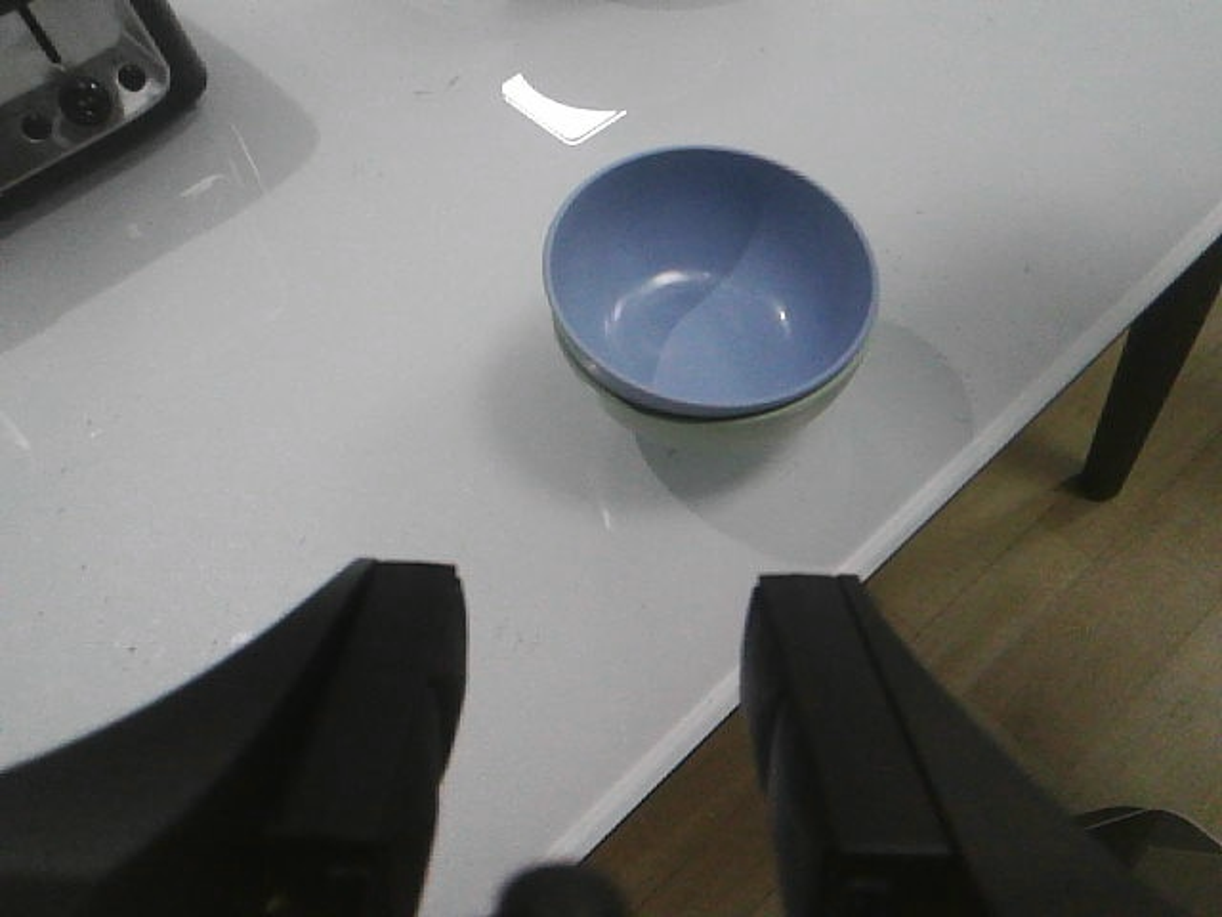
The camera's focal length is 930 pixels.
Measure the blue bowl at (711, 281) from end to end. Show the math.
Physical size ≈ 13.0 cm
Edges: (547, 282), (875, 282)
Size in pixels = 875 - 547 = 328 px
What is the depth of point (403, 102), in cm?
58.2
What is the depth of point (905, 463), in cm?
39.3
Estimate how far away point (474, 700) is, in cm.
35.5
